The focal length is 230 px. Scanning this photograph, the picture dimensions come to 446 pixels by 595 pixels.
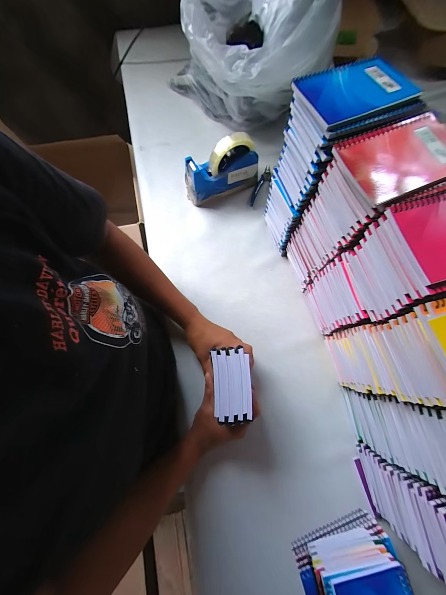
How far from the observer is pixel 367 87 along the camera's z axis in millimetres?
281

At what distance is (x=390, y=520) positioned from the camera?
326 mm

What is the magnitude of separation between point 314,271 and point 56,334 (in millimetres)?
365

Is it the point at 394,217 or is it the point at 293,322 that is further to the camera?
the point at 293,322

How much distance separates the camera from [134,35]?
2.341 ft

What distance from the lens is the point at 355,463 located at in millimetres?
384

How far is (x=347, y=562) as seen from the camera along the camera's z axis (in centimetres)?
26.9

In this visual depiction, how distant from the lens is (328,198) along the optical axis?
0.305 m

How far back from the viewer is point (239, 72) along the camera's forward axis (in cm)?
41.4

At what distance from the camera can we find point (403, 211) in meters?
0.221

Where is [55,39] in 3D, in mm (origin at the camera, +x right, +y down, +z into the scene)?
(-541, -830, 741)

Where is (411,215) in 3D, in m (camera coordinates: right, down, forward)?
(0.180, -0.078, 0.220)

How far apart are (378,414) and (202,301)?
33.7 cm

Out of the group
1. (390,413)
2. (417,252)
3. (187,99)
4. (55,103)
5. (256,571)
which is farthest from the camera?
(55,103)

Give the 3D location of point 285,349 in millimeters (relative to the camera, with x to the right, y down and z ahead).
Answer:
(118, 99, 438)

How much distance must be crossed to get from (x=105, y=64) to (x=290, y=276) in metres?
0.973

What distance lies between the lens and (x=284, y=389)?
414mm

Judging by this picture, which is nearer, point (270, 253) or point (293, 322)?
point (293, 322)

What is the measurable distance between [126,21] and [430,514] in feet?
4.420

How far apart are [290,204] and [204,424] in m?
0.373

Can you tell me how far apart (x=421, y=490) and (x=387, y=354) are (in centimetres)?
16.1

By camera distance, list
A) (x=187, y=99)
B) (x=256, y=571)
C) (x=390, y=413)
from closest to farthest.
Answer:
(x=390, y=413), (x=256, y=571), (x=187, y=99)

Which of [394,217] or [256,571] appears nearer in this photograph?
[394,217]
